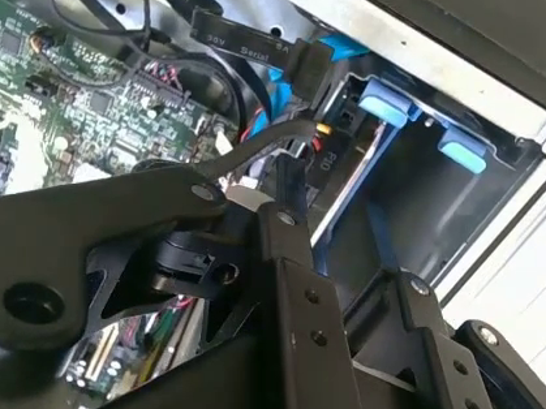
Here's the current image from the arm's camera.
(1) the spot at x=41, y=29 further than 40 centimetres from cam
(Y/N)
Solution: N
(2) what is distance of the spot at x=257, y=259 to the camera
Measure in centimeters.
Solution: 10.6
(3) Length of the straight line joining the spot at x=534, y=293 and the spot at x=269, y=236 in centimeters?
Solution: 32.6
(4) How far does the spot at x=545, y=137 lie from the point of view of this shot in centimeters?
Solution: 15.5
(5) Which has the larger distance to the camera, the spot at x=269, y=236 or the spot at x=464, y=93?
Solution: spot at x=464, y=93
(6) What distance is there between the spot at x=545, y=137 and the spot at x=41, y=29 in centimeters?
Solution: 27.9
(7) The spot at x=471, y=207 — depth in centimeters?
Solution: 19.8
